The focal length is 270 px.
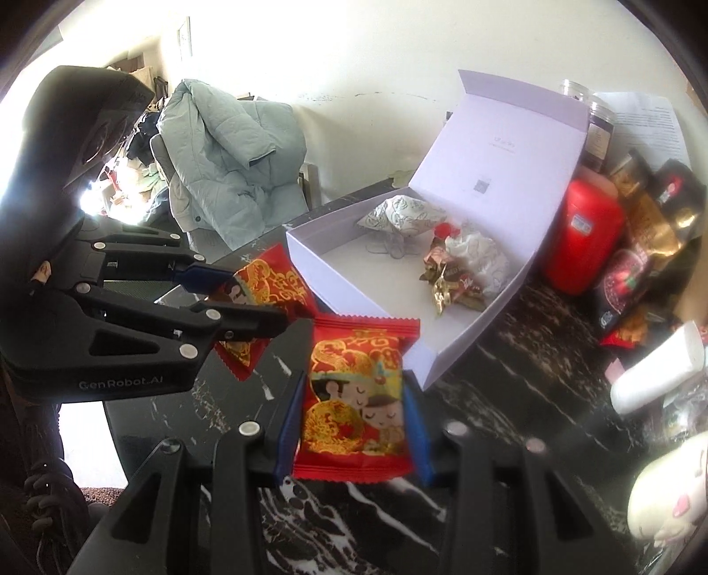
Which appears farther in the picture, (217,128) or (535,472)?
(217,128)

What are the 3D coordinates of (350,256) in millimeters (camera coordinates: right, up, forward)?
(-2, 65, 358)

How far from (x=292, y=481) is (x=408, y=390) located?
146mm

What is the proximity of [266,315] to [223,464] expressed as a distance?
8.6 centimetres

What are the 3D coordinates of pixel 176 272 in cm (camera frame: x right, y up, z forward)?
(-9.6, 1.9, 12.6)

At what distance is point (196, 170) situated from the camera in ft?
1.98

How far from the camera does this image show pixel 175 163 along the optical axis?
1.900 ft

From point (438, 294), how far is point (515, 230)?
0.16 m

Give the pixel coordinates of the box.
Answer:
[478, 327]

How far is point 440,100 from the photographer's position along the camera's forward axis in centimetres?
46.2

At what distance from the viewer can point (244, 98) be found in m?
0.86

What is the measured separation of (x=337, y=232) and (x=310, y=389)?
0.28 meters

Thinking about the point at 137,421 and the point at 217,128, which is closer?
the point at 137,421

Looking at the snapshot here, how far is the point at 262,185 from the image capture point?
809 millimetres

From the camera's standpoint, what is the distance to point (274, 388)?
23.5 centimetres

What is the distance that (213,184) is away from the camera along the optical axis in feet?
2.12

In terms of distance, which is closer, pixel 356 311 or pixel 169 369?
pixel 169 369

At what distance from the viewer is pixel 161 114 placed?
0.55m
